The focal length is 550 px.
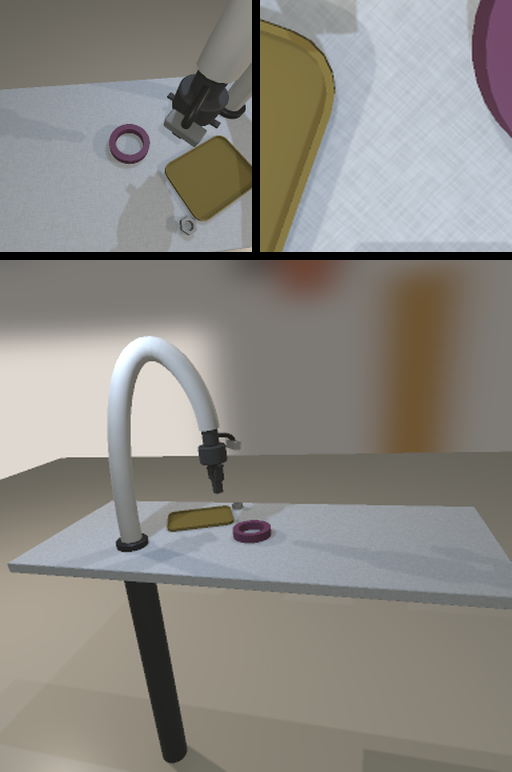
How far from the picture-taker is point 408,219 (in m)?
0.247

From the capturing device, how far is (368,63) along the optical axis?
231 mm

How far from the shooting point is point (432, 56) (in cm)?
23.2

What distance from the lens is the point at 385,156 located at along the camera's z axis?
0.240 m

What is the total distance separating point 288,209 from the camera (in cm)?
23.8
